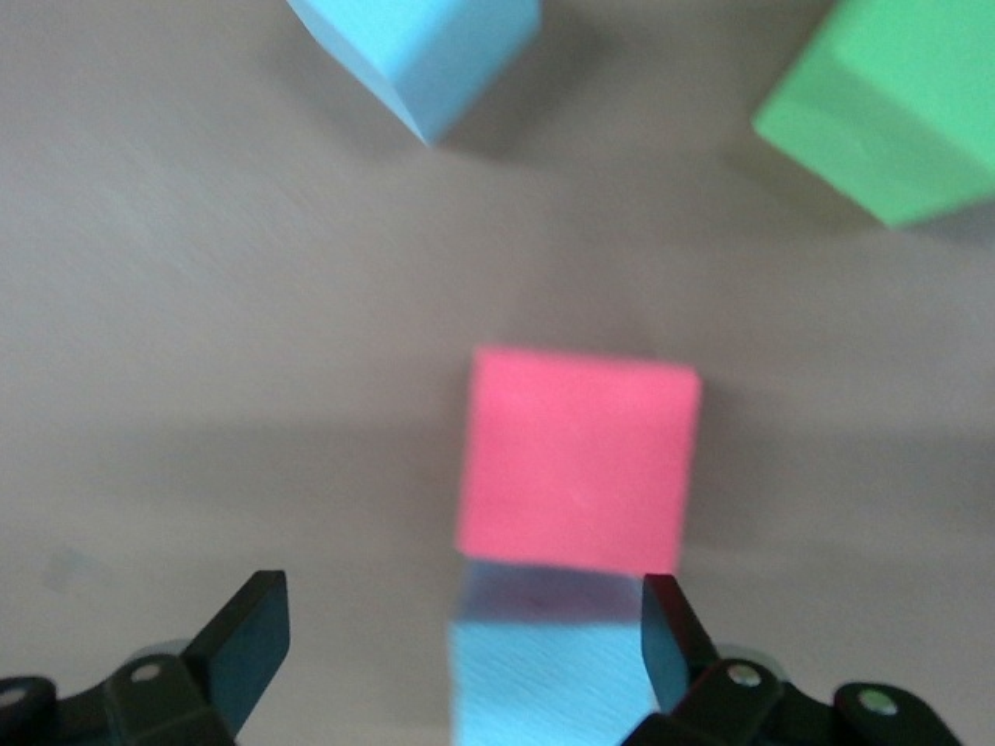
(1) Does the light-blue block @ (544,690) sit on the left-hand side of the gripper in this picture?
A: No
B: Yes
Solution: A
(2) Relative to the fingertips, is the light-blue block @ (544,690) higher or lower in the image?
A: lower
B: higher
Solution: A
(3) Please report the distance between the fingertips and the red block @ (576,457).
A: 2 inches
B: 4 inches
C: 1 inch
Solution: A
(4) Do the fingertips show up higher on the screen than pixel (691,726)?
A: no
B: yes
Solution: B
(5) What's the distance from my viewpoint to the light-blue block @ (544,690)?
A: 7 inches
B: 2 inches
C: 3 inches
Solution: A
